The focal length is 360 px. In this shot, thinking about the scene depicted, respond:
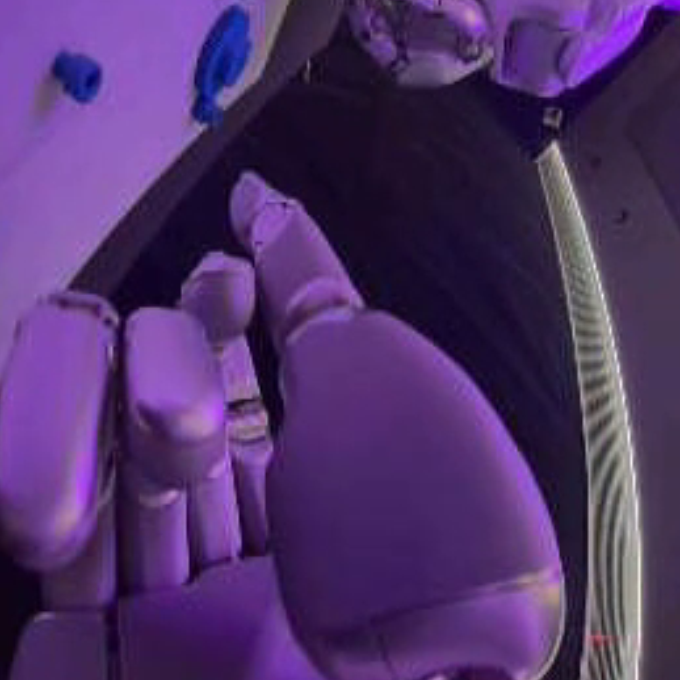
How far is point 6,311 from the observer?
128mm

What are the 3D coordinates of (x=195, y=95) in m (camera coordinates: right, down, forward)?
(-0.109, -0.154, 0.236)

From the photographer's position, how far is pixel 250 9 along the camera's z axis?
230 millimetres

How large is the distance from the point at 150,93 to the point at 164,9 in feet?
0.158

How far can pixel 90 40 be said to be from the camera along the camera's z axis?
9.6cm

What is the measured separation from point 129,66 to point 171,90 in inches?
2.60

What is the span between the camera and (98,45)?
10.2cm

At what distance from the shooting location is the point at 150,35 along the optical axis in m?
0.134

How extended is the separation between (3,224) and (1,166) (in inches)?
1.04

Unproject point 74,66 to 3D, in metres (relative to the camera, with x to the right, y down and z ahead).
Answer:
(-0.087, -0.075, 0.084)

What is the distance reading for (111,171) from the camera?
175mm

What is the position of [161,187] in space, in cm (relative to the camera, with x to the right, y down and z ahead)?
(-16.5, -11.6, 29.2)

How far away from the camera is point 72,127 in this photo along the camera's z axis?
116mm

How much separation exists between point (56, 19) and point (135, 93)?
8.2 centimetres

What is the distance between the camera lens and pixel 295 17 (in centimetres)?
37.0

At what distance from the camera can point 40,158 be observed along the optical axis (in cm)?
10.5

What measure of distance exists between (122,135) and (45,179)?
0.200 feet
